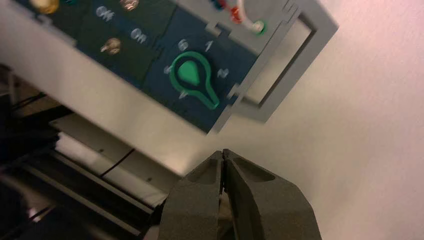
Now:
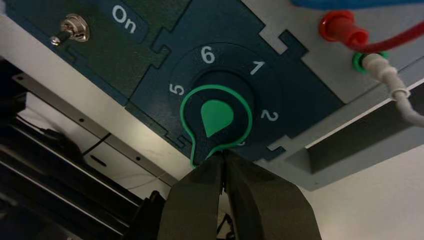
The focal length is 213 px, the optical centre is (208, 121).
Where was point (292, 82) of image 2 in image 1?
[229, 49]
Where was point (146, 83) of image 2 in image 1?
[152, 70]
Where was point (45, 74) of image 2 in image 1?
[80, 103]
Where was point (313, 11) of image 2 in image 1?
[227, 11]
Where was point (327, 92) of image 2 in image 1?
[247, 50]
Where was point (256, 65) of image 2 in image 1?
[208, 45]
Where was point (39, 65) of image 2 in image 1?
[76, 97]
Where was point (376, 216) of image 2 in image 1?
[347, 171]
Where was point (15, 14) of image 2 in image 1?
[79, 47]
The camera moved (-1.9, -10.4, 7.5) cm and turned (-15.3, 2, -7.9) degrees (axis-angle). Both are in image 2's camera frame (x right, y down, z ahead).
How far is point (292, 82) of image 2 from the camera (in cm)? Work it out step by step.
In image 1: (229, 49)
Lens distortion: small
Without the rotation = (229, 49) rotated by (15.3, -2, 7.9) degrees = (239, -18)
Disparity in y = -18 − 82 = -100 px
Pixels from centre = -18 − 121 = -139 px
Depth = (focal length × move down − pixels from centre × move ahead) / disparity = (213 × (-10.4) − (-139) × 7.5) / (-100) = (-2215.2 − (-1042.5)) / (-100) = -1172.7 / (-100) = 11.7 cm
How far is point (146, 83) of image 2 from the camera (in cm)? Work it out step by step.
In image 1: (152, 70)
Lens distortion: small
Without the rotation = (152, 70) rotated by (15.3, -2, 7.9) degrees = (150, -6)
Disparity in y = -6 − 83 = -89 px
Pixels from centre = -6 − 121 = -127 px
Depth = (focal length × move down − pixels from centre × move ahead) / disparity = (213 × (-10.4) − (-127) × 7.5) / (-89) = (-2215.2 − (-952.5)) / (-89) = -1262.7 / (-89) = 14.2 cm
